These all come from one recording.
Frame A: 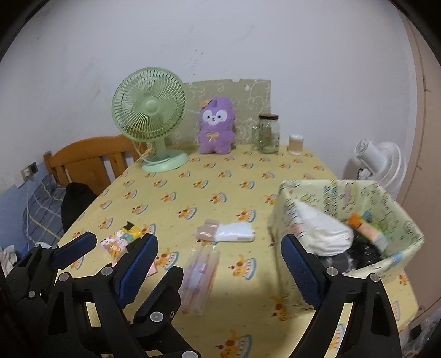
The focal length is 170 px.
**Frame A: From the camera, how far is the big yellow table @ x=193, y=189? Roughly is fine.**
413 mm

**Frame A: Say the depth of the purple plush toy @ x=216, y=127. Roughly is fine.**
575 mm

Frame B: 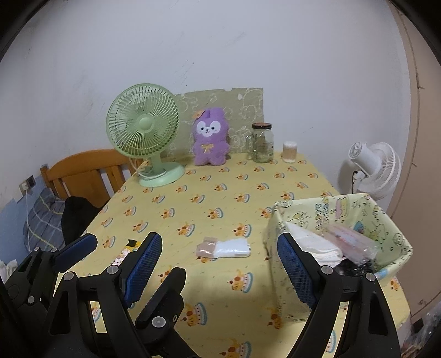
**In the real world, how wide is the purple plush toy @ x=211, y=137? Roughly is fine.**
125 mm

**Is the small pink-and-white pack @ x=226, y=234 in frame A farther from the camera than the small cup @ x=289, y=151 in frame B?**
nope

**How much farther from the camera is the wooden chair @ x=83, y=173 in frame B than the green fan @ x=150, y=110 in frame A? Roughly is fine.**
371 mm

